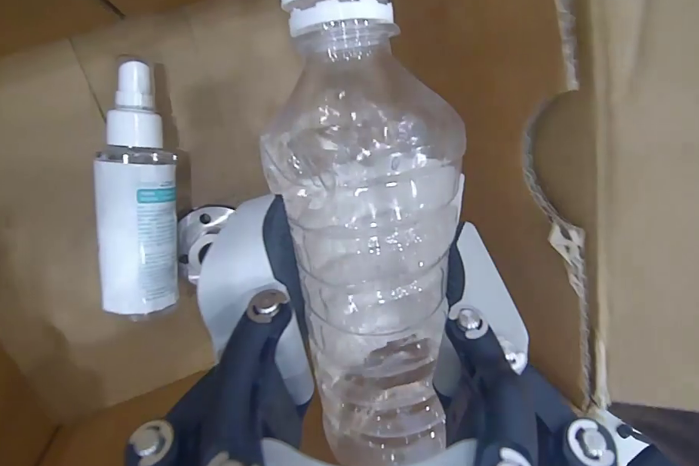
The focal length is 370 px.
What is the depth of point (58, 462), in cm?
22.1
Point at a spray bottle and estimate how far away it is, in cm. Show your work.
Position in the image: (136, 207)
Edges: (136, 59), (136, 317)
Size in pixels = 317 - 59 = 258 px
Actual size ≈ 13.7 cm
Depth = focal length × actual size / size in pixels = 370 × 13.7 / 258 = 19.6 cm
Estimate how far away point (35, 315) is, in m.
0.223
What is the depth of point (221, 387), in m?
0.074
